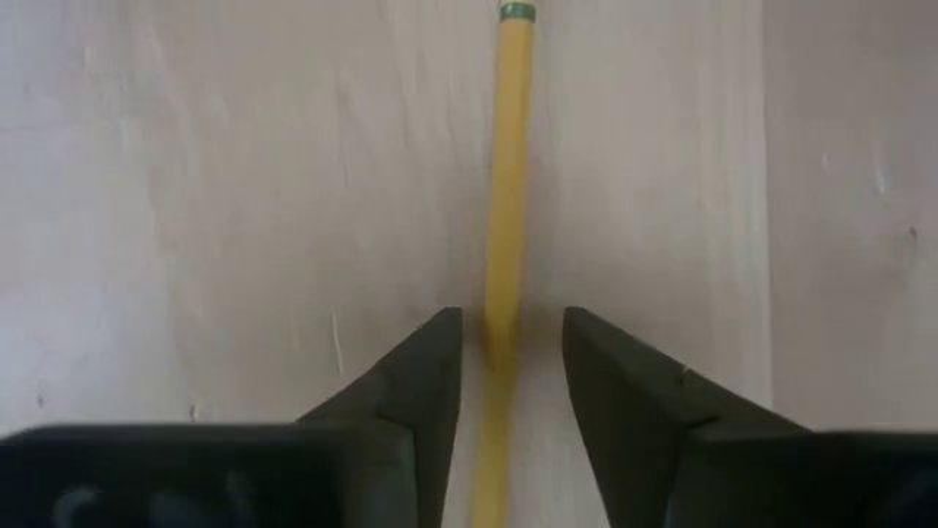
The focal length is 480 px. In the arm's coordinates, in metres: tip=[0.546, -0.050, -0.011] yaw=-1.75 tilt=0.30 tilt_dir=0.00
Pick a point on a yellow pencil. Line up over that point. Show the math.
Yellow pencil: pixel (507, 175)
Spot straight below the gripper: (514, 340)
Gap right in the image: about -0.002 m
Gap up in the image: about 0.036 m
Image right, in the arm's axes = (cos(yaw), sin(yaw)) = (cos(-1.75), sin(-1.75)) = (-0.178, -0.984)
Image up, in the arm's axes = (-sin(yaw), cos(yaw)) = (0.984, -0.178)
Move = gap right * image right + gap up * image up = -0.002 * (-0.178, -0.984) + 0.036 * (0.984, -0.178) = (0.036, -0.004) m
Goal = tip + move = (0.546, -0.050) + (0.036, -0.004) = (0.582, -0.054) m
Distance to move = sqrt(0.036^2 + (-0.004)^2) = 0.036 m
Lined up already (within 0.02 m)? 0.036 >= 0.02, so no
